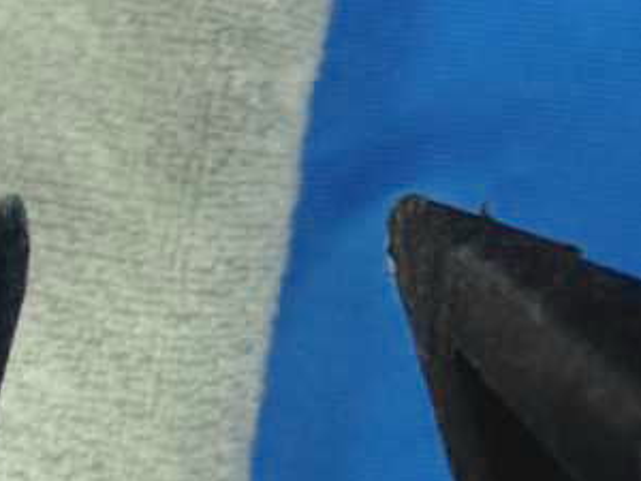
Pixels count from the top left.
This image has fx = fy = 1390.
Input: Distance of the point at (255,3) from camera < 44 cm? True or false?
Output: True
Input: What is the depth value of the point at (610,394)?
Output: Approx. 9.4 cm
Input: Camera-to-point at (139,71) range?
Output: Approx. 24.0 cm
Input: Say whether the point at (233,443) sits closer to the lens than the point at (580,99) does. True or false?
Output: True
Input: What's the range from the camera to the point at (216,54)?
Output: Approx. 24.3 cm
